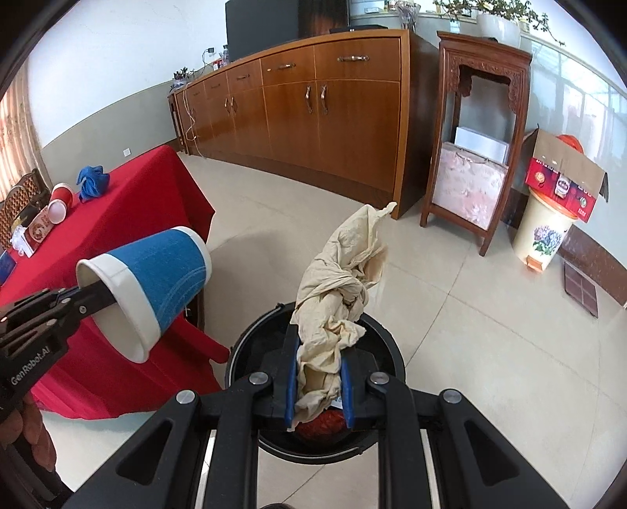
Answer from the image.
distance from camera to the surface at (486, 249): 736 millimeters.
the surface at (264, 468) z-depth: 362 millimeters.
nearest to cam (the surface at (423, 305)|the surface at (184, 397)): The surface at (184, 397).
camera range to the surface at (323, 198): 1096 millimeters.
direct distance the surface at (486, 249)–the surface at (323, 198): 748 millimeters.
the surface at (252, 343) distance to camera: 343 millimeters.
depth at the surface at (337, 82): 725 millimeters.
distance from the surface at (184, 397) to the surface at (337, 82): 1025 millimeters.
